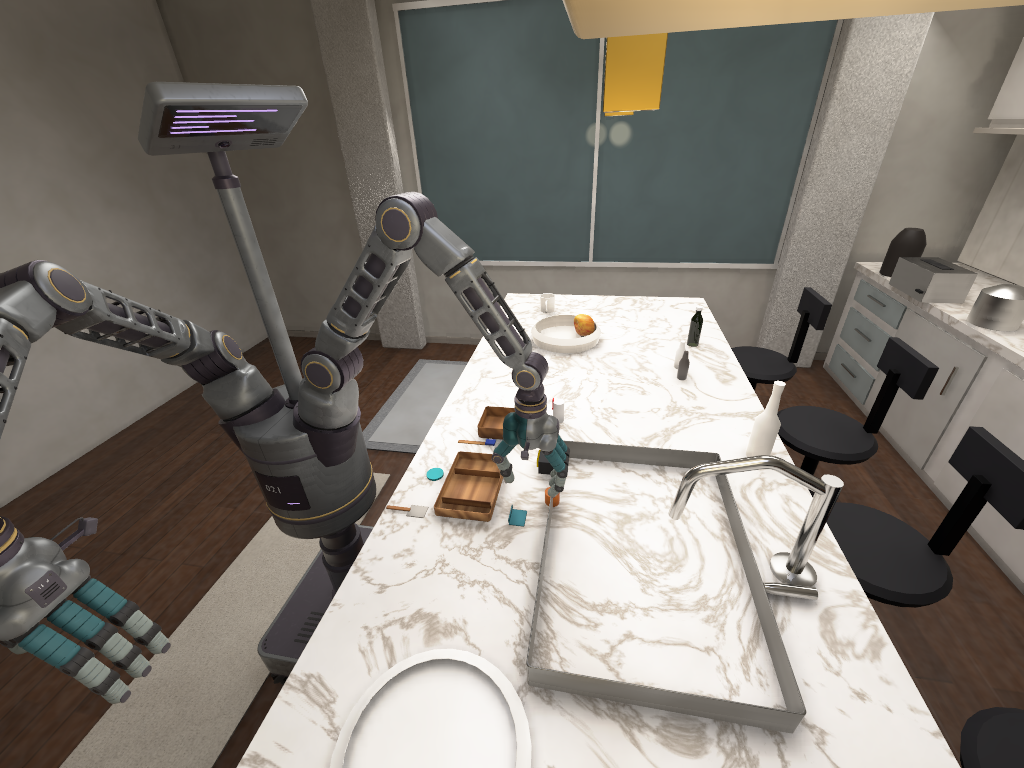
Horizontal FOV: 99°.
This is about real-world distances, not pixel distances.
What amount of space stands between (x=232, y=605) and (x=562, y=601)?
6.121 feet

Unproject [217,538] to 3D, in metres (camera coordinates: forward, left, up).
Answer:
(2.456, 1.648, -0.865)

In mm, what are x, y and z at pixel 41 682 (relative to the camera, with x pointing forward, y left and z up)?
(1833, 1965, -1247)

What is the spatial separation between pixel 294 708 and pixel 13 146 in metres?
3.82

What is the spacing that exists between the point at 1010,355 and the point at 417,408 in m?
3.44

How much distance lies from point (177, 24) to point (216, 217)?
1.46 metres

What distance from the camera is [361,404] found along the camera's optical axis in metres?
3.60

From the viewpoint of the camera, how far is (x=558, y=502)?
1300 mm

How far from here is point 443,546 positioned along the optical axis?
1.19 metres

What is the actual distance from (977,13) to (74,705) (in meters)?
5.91

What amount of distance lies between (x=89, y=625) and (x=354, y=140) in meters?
3.77

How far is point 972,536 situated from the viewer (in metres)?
2.27

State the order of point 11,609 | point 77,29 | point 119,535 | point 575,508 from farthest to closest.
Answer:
point 77,29, point 119,535, point 575,508, point 11,609

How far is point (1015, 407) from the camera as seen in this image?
206.7 centimetres

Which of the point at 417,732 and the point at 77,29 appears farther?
the point at 77,29

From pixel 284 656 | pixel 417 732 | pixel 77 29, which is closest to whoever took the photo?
pixel 417 732

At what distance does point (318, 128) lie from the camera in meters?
3.74

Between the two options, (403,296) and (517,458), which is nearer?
(517,458)

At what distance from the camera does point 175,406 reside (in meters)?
3.69

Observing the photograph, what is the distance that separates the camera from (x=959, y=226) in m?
3.27

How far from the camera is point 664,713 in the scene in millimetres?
837

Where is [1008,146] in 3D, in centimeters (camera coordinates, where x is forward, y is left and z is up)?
(299.1, -338.6, 161.9)

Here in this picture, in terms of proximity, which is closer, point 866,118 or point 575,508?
point 575,508
